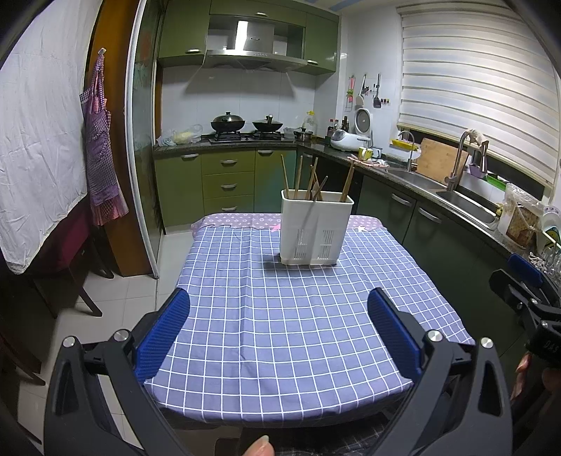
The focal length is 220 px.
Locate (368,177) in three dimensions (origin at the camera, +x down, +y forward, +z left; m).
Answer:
(-0.313, 1.163, -0.530)

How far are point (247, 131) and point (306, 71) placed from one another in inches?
38.76

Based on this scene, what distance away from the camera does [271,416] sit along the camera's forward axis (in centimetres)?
20.1

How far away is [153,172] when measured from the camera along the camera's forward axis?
61.76 inches

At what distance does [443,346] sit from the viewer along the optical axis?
5.6cm

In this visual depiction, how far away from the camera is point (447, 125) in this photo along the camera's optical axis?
1.039m

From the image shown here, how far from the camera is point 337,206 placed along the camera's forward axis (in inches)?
16.28

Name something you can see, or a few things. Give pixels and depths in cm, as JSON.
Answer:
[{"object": "purple-blue checked tablecloth", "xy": [298, 316], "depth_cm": 36.1}, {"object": "white utensil holder", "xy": [316, 232], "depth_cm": 44.3}]

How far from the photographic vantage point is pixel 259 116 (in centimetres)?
212.5

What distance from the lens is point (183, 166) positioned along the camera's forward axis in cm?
160.7

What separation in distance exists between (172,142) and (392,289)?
76.67 inches

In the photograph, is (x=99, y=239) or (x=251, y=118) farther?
(x=251, y=118)

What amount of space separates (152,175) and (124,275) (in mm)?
839

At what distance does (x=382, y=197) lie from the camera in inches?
42.98

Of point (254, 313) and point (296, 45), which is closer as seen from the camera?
point (254, 313)

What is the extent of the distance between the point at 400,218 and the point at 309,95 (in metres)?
1.961

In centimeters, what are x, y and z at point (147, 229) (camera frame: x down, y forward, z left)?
(-0.5, 128.8, 89.1)

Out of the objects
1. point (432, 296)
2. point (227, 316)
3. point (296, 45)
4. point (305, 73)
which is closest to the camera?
point (227, 316)
